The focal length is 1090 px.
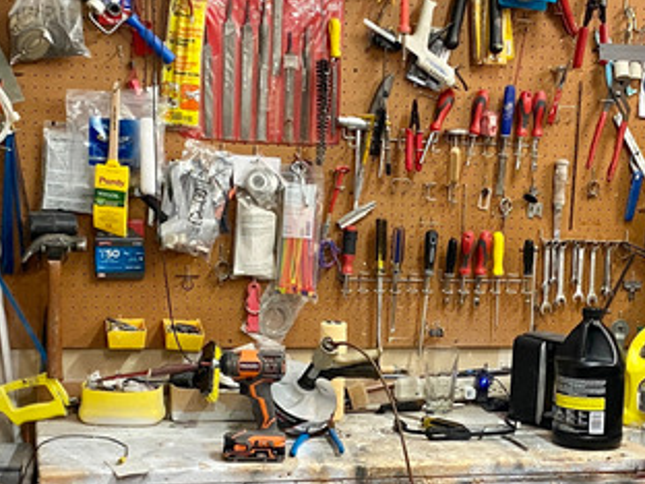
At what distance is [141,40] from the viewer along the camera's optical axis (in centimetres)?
258

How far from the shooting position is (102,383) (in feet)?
8.37

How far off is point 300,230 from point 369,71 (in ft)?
1.37

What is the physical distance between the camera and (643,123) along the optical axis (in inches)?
107

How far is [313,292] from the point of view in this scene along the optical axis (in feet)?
8.85

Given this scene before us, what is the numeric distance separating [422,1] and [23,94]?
3.09 feet

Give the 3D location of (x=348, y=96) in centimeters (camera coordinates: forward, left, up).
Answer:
(265, -7, 35)

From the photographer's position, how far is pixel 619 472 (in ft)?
7.30

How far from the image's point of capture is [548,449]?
7.51ft

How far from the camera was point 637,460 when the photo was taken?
2231 millimetres

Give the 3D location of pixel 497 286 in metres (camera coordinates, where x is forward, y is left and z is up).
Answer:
(2.73, -0.44, -0.11)

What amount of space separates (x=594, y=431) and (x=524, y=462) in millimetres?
176

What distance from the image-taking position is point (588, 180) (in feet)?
8.91

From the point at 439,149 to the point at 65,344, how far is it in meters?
0.99

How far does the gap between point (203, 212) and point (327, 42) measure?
1.62ft

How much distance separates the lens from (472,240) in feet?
8.76

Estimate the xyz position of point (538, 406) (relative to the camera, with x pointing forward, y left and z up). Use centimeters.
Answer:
(244, -49, -37)

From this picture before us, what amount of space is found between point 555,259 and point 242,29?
95 centimetres
